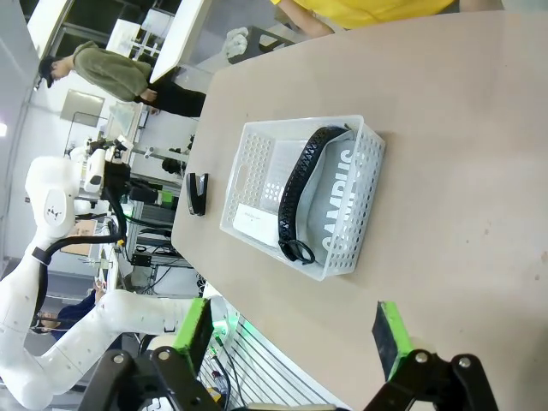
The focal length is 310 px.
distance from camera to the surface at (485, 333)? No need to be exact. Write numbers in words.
Two hundred sixty-five millimetres
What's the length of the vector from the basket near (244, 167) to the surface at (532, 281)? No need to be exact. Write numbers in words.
Five hundred nine millimetres
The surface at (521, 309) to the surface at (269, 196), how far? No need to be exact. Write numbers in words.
Four hundred seventy-four millimetres
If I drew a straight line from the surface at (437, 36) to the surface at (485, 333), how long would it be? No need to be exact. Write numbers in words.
Three hundred ninety-five millimetres
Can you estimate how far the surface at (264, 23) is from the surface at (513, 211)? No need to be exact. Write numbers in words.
Two thousand three hundred sixty-seven millimetres
